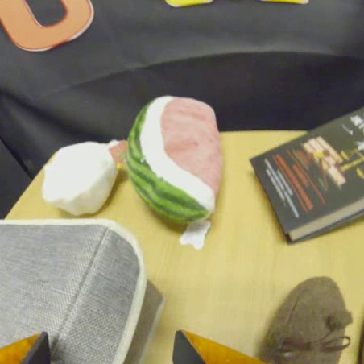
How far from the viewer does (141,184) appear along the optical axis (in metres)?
0.370

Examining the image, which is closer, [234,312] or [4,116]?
[234,312]

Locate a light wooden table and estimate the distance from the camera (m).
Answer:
(239, 274), 0.313 m

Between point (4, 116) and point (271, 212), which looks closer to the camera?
point (271, 212)

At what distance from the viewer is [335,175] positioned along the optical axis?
325 millimetres

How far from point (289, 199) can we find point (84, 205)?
338mm

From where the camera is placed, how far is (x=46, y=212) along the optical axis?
19.77 inches

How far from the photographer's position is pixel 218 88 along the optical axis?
0.614m

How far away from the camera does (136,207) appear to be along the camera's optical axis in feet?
1.499

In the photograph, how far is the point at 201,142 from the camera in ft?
1.267

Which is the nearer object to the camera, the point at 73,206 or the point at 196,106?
the point at 73,206

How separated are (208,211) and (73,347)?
25.6 centimetres

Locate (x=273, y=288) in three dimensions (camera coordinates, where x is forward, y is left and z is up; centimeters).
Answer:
(28.6, -12.3, -14.3)

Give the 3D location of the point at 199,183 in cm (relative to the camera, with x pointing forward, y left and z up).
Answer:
(34.4, -2.3, -0.1)

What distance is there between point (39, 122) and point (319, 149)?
2.646 feet

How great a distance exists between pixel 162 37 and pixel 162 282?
60.0cm

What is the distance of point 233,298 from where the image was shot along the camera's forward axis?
0.286 meters

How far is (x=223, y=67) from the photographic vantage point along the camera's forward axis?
0.569m
